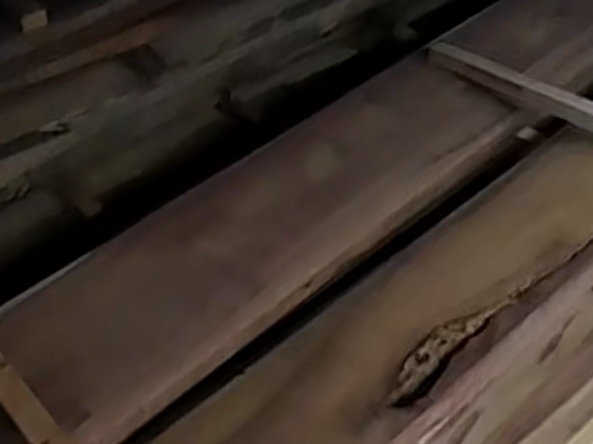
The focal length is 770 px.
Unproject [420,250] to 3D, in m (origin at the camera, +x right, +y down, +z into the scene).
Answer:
(0.162, 0.037, 1.004)

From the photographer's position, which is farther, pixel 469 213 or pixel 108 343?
pixel 469 213

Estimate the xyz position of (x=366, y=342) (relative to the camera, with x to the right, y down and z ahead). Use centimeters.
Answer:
(7.8, 13.4, 85.9)

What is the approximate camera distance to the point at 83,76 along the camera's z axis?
1073 millimetres

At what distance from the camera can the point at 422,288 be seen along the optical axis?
91.0 cm

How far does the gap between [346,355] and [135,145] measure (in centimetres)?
60.0

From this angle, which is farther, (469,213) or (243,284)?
(469,213)

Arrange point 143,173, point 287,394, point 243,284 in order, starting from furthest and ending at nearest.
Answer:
point 143,173, point 243,284, point 287,394

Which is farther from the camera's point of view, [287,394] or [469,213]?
[469,213]

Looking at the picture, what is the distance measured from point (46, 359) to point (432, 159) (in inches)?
23.35

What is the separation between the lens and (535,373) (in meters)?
1.107

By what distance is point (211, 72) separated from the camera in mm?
1302

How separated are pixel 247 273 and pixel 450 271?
0.248m

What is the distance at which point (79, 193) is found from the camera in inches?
49.07

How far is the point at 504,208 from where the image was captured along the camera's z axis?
105.4 cm

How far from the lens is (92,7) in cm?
102.2

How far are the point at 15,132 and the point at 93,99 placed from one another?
117 millimetres

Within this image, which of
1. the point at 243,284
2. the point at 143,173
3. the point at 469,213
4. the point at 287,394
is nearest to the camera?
the point at 287,394

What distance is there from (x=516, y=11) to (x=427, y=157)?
513 millimetres

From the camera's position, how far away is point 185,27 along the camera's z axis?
3.780 ft

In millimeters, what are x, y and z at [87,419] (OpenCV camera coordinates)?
(-229, 216, 842)

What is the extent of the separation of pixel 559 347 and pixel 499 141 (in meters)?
0.331

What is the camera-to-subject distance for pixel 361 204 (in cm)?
105.2
